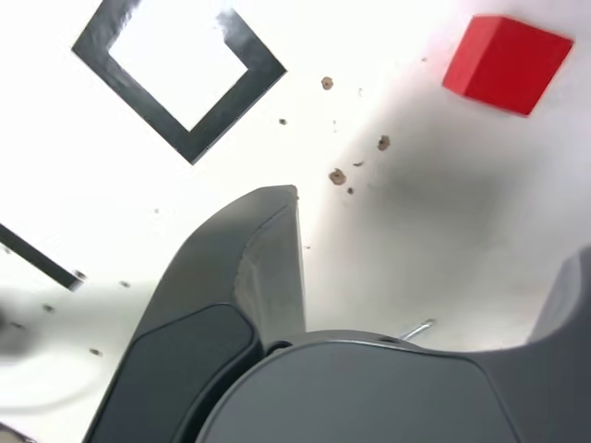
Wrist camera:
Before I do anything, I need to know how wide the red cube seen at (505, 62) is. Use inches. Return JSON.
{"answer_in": 2.0}
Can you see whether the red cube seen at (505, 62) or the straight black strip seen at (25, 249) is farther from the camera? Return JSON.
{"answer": "straight black strip"}
